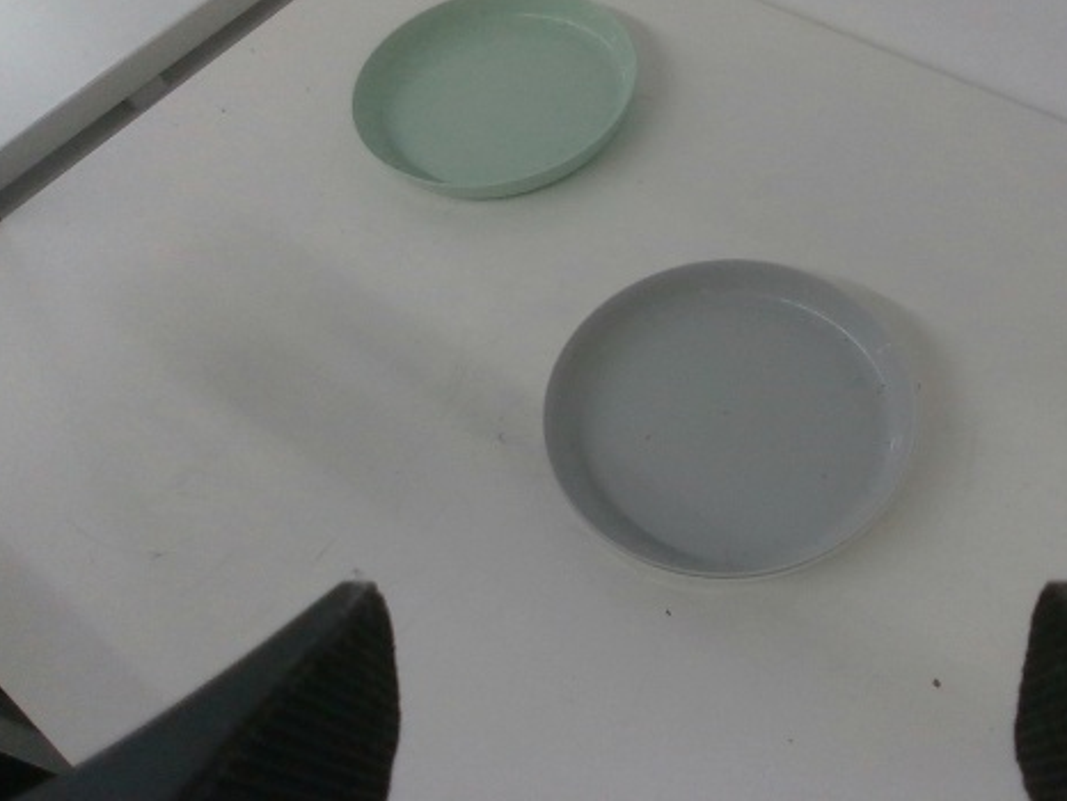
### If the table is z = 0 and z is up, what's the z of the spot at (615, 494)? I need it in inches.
0.0 inches.

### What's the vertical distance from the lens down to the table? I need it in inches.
17.8 inches.

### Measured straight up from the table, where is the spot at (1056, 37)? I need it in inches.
2.4 inches.

